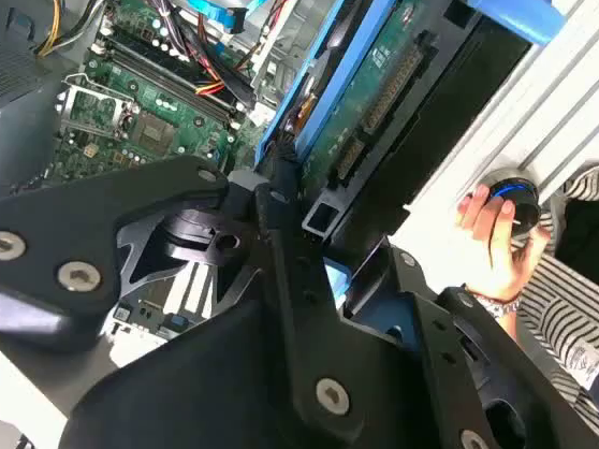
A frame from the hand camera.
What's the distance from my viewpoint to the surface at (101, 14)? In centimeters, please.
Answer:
39.7
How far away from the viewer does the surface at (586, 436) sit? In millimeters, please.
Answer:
86
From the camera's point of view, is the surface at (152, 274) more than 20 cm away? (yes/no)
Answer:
No
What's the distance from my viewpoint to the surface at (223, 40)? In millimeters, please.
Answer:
369
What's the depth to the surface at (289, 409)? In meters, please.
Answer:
0.061
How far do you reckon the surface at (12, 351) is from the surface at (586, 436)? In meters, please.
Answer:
0.105
